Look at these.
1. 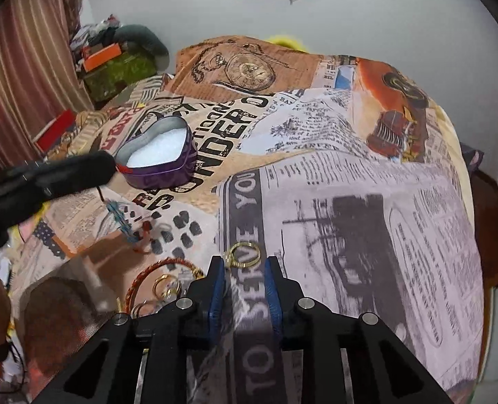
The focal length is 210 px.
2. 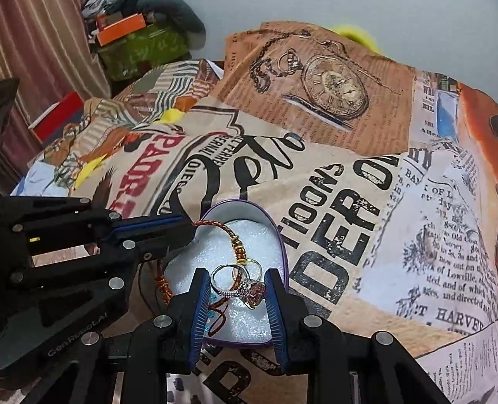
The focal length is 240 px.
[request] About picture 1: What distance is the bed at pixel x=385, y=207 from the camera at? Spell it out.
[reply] one hundred sixty-five millimetres
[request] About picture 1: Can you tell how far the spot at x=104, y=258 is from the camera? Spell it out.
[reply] one hundred twenty-eight millimetres
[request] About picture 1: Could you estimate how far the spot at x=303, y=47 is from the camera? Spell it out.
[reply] one thousand eighteen millimetres
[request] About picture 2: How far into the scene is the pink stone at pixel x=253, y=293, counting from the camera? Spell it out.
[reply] one hundred thirty-six millimetres
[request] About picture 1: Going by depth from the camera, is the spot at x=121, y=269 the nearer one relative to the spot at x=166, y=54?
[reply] yep
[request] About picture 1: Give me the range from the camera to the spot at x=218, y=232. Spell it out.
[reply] one hundred forty-four millimetres
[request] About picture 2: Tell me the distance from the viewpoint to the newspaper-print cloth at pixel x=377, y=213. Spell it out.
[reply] one hundred eighty-three millimetres
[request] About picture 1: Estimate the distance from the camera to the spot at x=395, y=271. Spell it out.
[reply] one hundred thirty-three millimetres
